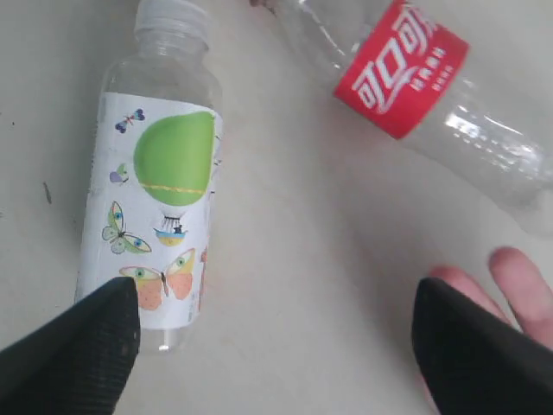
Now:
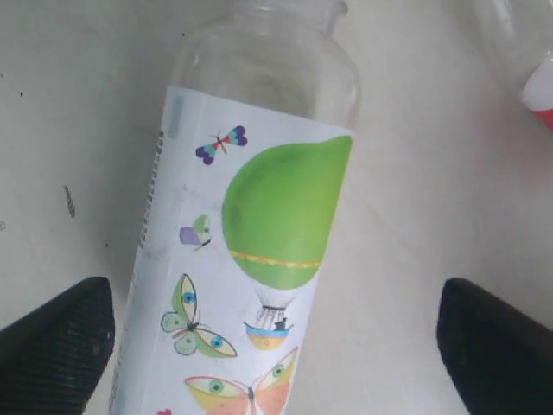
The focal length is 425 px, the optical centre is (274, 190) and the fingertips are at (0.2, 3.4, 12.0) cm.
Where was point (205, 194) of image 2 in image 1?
[122, 151]
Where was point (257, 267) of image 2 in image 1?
[158, 192]
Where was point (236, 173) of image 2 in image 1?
[140, 136]
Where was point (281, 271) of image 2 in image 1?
[174, 194]
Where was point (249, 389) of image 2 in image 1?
[161, 273]
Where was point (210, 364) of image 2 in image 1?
[134, 258]
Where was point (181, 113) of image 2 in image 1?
[106, 106]
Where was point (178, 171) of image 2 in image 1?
[106, 140]
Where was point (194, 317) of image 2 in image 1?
[122, 228]
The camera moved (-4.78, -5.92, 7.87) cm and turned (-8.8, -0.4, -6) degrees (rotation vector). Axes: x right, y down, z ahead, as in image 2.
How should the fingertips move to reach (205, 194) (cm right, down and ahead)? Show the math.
In image 1: (122, 151)
Lens distortion: small
Corrected for the turn = (122, 151) rotated by (8.8, 0.4, 6) degrees = (129, 68)
Parallax in y = 68 - 194 = -126 px
Pixels from centre = 68 - 190 = -122 px
Depth = (focal length * move down - pixels from centre * move ahead) / parallax = (425 * (-5.92) - (-122) * 7.87) / (-126) = (-2516 - (-960.14)) / (-126) = -1555.86 / (-126) = 12.3 cm
Right of the camera = (x - centre x) * depth / focal length = (205 - 274) * 12.3 / 425 = -2.0 cm
Down from the camera = (y - centre y) * depth / focal length = (194 - 190) * 12.3 / 425 = 0.1 cm
From the fingertips = (right, down, depth) - fingertips = (-2.0, 0.1, 12.3) - (0.2, 3.4, 12.0) = (-2.2, -3.3, 0.3) cm
Between the fingers? no
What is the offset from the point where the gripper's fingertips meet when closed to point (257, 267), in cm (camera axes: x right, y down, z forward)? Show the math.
In image 1: (158, 192)
Lens distortion: small
Corrected for the turn = (158, 192) rotated by (8.8, 0.4, 6) degrees = (164, 114)
Parallax in y = 114 - 267 = -153 px
Pixels from centre = 114 - 190 = -76 px
Depth = (focal length * move down - pixels from centre * move ahead) / parallax = (425 * (-5.92) - (-76) * 7.87) / (-153) = (-2516 - (-598.12)) / (-153) = -1917.88 / (-153) = 12.5 cm
Right of the camera = (x - centre x) * depth / focal length = (257 - 274) * 12.5 / 425 = -0.5 cm
Down from the camera = (y - centre y) * depth / focal length = (267 - 190) * 12.5 / 425 = 2.3 cm
From the fingertips = (right, down, depth) - fingertips = (-0.5, 2.3, 12.5) - (0.2, 3.4, 12.0) = (-0.7, -1.1, 0.5) cm
Between the fingers? maybe
